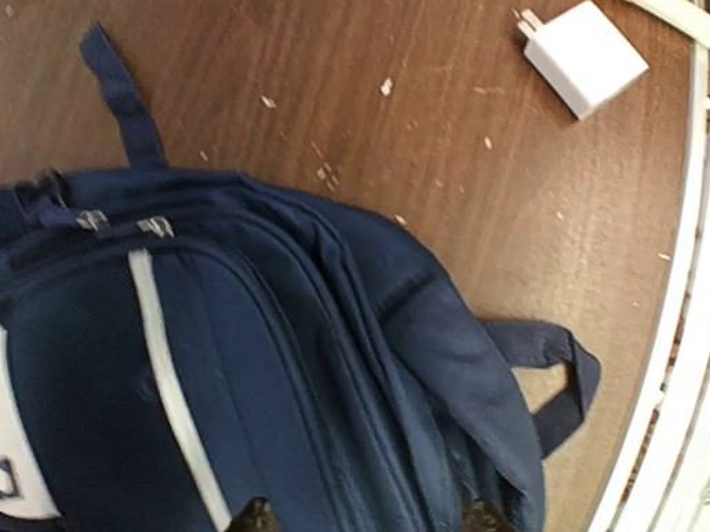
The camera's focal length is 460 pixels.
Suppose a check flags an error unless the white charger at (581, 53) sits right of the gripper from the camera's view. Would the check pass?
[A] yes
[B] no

[A]

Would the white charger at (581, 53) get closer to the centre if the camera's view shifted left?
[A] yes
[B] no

[B]

